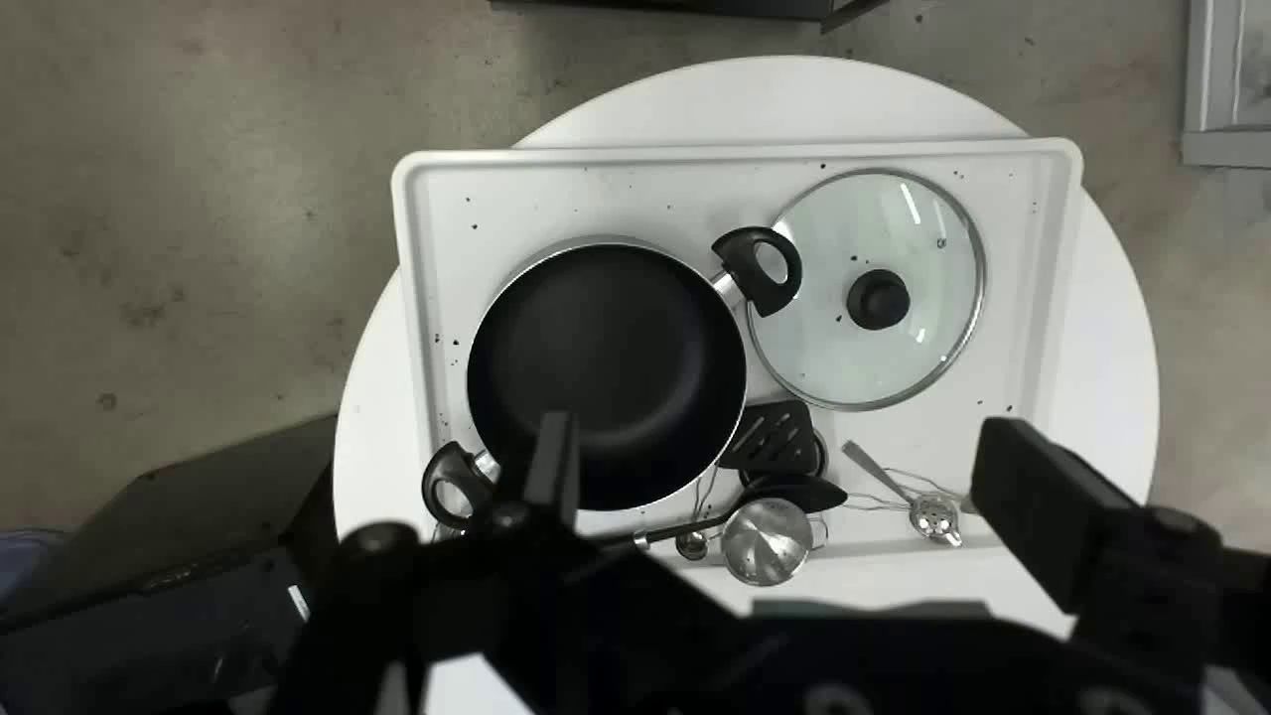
How much is the width of the small metal bowl in centimetres? Reply in plain English.
The real width of the small metal bowl is roughly 10.0 centimeters.
